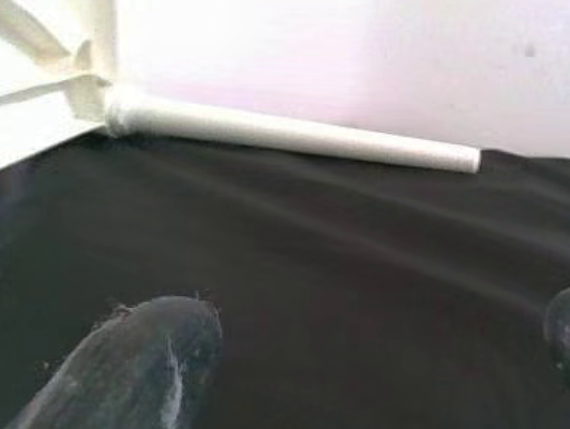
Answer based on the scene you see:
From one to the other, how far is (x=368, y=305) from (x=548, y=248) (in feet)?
0.597

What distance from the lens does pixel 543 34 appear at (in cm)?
59.4

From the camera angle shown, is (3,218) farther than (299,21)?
No

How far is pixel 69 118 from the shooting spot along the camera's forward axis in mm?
560

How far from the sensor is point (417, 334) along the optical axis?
1.004 ft

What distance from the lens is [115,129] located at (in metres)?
0.607

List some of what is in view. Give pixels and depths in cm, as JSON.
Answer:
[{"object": "plain white wall", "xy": [484, 19], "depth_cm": 60.4}]

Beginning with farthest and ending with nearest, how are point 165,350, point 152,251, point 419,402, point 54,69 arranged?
point 54,69
point 152,251
point 419,402
point 165,350

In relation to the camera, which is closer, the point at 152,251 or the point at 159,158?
the point at 152,251

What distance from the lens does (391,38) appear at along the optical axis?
0.626 m

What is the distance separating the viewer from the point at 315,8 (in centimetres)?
63.9

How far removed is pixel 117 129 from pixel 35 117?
0.106 m

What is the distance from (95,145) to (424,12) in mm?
355

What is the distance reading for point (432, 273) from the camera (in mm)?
380

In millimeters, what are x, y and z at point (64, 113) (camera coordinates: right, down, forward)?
(-194, -89, 551)

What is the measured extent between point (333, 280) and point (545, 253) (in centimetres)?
17.7

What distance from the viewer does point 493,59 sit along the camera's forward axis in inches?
24.00

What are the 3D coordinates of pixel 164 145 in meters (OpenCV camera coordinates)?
(-0.118, -0.068, 0.603)
